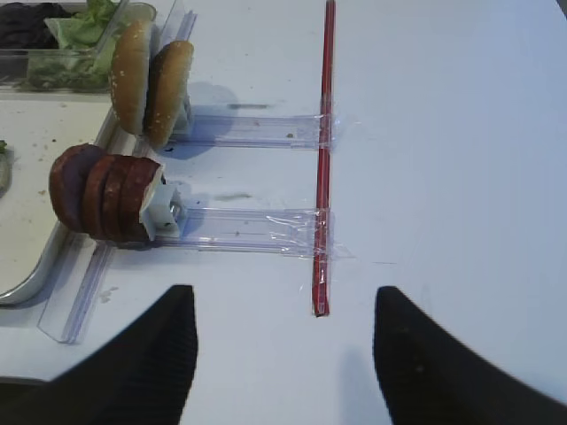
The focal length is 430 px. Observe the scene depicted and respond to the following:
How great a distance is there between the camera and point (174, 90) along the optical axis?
1.089 feet

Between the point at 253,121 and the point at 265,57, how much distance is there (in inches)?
3.98

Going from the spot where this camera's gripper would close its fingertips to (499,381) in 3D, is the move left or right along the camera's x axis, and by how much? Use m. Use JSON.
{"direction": "right", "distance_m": 0.036}

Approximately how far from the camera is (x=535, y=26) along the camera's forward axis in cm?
48.6

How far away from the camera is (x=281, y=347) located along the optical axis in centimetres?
28.5

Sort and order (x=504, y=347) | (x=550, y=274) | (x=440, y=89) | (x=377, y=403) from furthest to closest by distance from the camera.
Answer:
(x=440, y=89)
(x=550, y=274)
(x=504, y=347)
(x=377, y=403)

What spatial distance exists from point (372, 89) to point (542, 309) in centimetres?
24.7

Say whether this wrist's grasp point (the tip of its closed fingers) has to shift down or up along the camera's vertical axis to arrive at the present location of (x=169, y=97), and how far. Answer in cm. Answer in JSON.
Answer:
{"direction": "up", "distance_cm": 11.1}

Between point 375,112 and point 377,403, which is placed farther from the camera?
point 375,112

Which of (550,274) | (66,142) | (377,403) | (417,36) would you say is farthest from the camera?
(417,36)

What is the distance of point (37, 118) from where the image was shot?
42.4cm

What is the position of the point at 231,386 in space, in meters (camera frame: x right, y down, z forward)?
(-0.034, 0.117, 0.272)

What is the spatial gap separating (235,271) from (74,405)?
25.5 centimetres

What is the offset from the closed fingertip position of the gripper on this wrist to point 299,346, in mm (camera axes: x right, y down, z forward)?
(9, 64, 166)

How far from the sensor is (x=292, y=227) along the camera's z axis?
13.39 inches

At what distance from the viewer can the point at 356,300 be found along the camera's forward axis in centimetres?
10.5

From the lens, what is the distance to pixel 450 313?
294 millimetres

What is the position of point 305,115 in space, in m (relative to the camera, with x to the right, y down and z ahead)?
(0.018, -0.081, 0.415)

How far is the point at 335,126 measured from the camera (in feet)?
1.331

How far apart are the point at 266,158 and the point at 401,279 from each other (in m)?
0.156

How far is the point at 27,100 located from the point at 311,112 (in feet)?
0.943

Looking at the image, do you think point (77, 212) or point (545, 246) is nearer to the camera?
point (77, 212)

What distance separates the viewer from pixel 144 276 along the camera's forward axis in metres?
0.320

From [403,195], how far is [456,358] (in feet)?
0.930

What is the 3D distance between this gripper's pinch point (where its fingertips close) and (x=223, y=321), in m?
0.023

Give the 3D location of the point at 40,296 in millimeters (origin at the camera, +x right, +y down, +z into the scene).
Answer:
(-177, 70, 314)

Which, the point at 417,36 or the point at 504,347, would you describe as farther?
the point at 417,36
